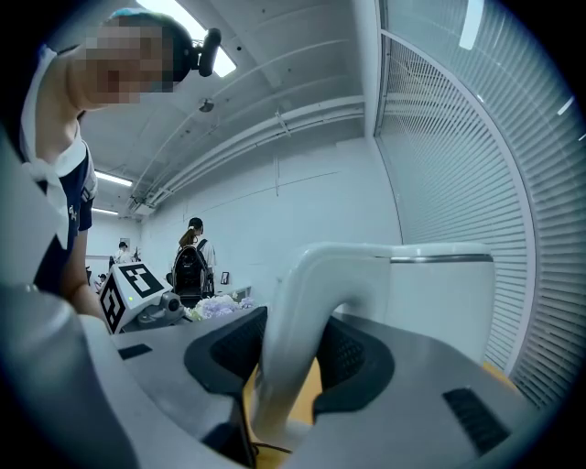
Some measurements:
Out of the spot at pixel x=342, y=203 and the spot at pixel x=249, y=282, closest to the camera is the spot at pixel x=342, y=203.
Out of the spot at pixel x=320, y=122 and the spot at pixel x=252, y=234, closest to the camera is the spot at pixel x=320, y=122.
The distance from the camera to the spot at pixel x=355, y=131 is 1.5 m.
